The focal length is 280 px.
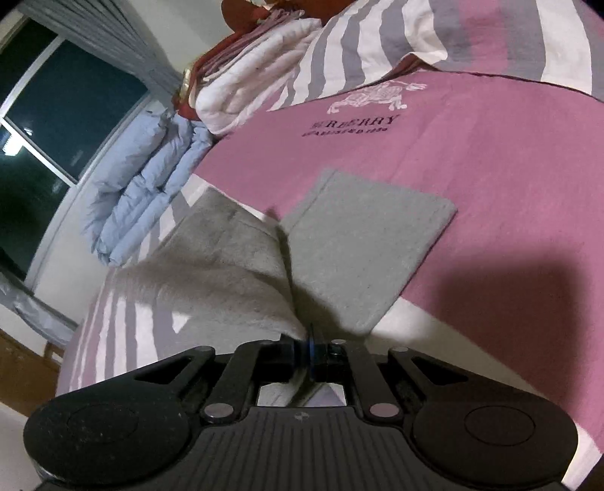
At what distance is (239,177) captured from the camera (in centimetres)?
43.1

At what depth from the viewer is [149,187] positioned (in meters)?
0.727

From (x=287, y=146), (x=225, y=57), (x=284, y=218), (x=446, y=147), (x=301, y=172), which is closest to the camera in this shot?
(x=446, y=147)

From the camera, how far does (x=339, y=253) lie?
0.192 meters

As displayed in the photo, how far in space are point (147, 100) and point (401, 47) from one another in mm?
1665

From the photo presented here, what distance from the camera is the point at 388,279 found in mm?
155

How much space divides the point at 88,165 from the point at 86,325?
3.308ft

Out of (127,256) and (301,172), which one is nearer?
(301,172)

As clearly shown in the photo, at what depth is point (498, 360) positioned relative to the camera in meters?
0.096

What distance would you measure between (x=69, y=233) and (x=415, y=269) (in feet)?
6.215

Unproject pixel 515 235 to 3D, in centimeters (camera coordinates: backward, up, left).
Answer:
(-11.8, 1.4, -11.4)

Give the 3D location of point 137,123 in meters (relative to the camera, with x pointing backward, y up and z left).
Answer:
(-0.662, 0.415, 0.493)

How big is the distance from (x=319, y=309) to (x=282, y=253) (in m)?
0.069

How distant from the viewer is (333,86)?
0.423 meters

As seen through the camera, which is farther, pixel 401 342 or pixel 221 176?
pixel 221 176

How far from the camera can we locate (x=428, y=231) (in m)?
0.152

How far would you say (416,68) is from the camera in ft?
0.938

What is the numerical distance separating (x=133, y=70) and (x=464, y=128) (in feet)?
5.762

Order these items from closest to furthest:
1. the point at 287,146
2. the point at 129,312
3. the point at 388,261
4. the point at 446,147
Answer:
1. the point at 388,261
2. the point at 446,147
3. the point at 287,146
4. the point at 129,312

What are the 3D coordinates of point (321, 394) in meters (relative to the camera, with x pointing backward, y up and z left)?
(-0.127, -0.065, -0.010)

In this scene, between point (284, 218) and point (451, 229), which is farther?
point (284, 218)

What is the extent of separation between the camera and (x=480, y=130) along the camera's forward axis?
0.558ft

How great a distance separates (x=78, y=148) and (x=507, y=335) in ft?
6.468
